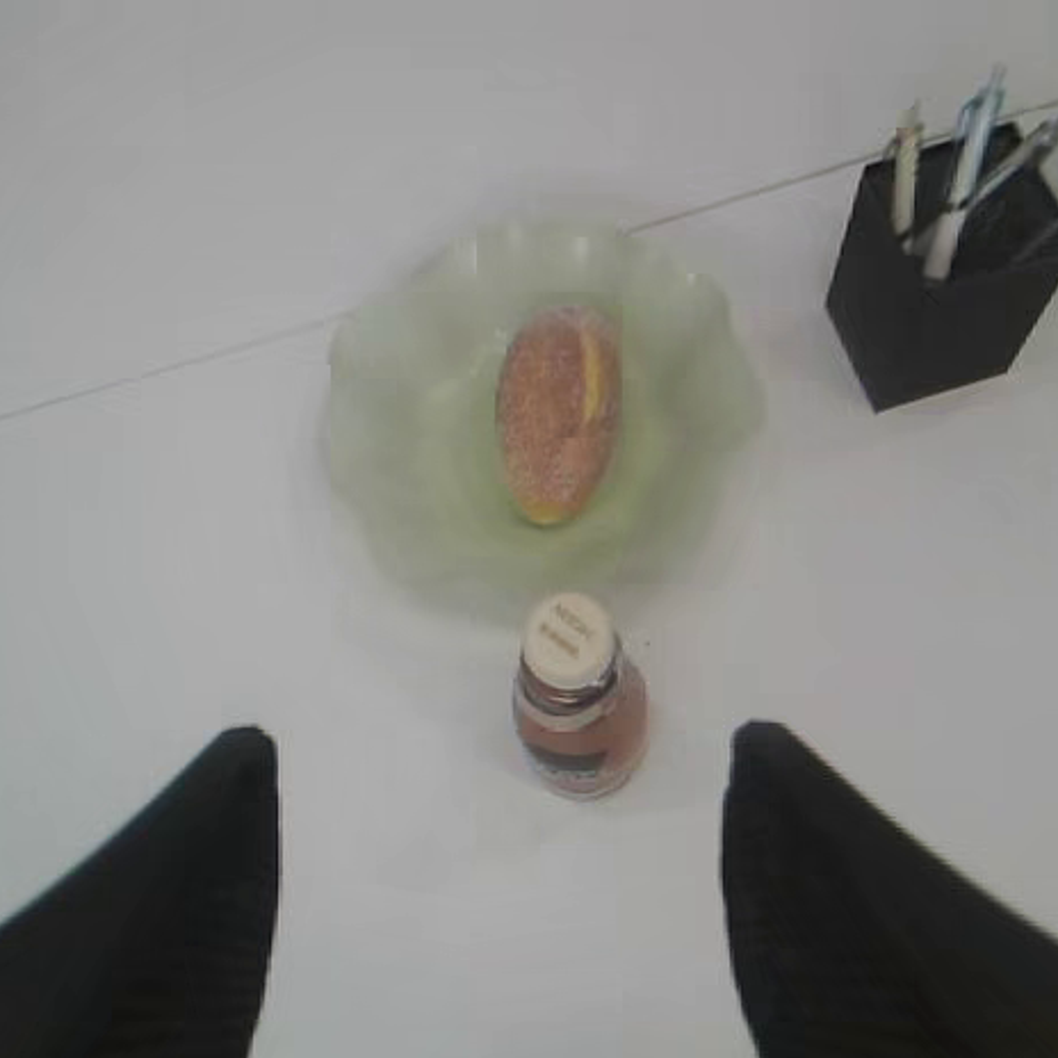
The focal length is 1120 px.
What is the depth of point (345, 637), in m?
0.57
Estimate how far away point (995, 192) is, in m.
0.52
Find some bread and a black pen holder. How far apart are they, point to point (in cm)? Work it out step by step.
Bread: at (557, 416), depth: about 53.9 cm
Black pen holder: at (945, 299), depth: about 49.2 cm
Offset across the image: about 17.2 cm
Depth offset = 53.9 - 49.2 = 4.7 cm
Straight-line distance = sqrt(offset across the image^2 + depth offset^2) = sqrt(17.2^2 + 4.7^2) = 17.8 cm
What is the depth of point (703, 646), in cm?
54.6
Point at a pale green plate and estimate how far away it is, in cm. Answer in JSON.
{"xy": [397, 409], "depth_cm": 59.5}
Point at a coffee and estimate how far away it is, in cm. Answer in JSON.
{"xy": [580, 705], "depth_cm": 41.3}
